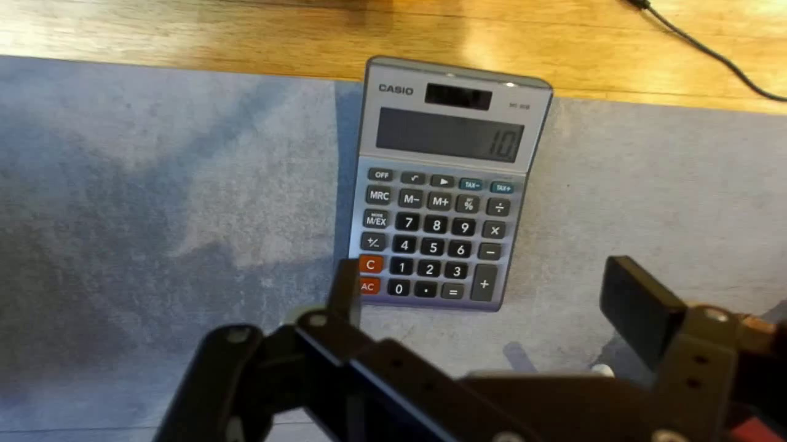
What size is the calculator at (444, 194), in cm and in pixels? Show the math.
Actual size: about 14.4 cm
Edges: (431, 306), (461, 67)
Size in the image = sqrt((461 - 431)^2 + (306 - 67)^2) = 241 px
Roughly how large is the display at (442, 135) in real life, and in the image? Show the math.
Actual size: about 8.1 cm
Edges: (378, 127), (518, 145)
Size in the image = sqrt((518 - 378)^2 + (145 - 127)^2) = 141 px
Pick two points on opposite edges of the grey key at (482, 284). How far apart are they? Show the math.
Actual size: about 2.4 cm
Edges: (480, 300), (487, 264)
Size in the image = sqrt((487 - 480)^2 + (300 - 264)^2) = 37 px
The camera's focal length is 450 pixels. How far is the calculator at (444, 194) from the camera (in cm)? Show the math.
Depth = focal length * actual size / size in the image = 450 * 14.4 / 241 = 26.9 cm
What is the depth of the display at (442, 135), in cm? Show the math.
Depth = focal length * actual size / size in the image = 450 * 8.1 / 141 = 25.9 cm
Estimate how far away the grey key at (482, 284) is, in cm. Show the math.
Depth = focal length * actual size / size in the image = 450 * 2.4 / 37 = 29.2 cm
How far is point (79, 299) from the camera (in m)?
0.27
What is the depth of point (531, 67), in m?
0.27
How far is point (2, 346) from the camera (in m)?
0.27
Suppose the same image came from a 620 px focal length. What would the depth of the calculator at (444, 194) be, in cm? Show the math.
Depth = focal length * actual size / size in the image = 620 * 14.4 / 241 = 37.0 cm
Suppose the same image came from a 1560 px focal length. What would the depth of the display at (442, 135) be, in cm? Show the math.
Depth = focal length * actual size / size in the image = 1560 * 8.1 / 141 = 89.6 cm
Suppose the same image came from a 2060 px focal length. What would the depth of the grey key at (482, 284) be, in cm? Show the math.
Depth = focal length * actual size / size in the image = 2060 * 2.4 / 37 = 133.6 cm
